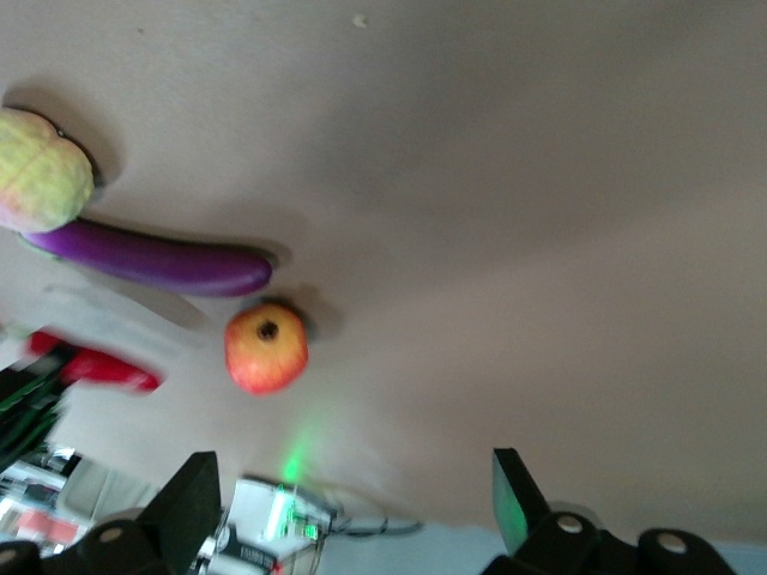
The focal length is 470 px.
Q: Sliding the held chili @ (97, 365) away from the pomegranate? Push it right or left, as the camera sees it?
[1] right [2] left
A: [2] left
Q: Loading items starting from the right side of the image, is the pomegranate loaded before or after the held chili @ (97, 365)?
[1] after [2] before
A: [2] before
